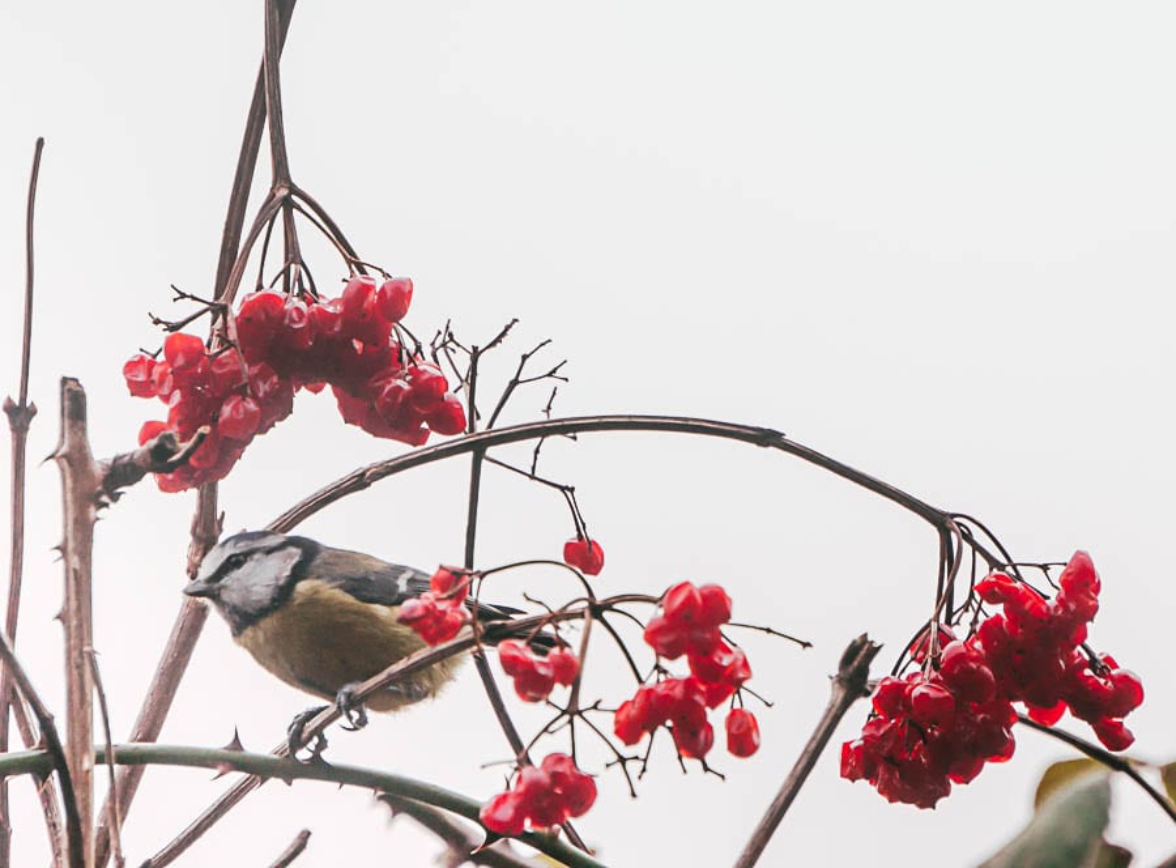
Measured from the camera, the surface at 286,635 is 635 millimetres away.
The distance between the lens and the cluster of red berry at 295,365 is 575 millimetres.
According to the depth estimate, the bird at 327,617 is 636 millimetres from the camera.
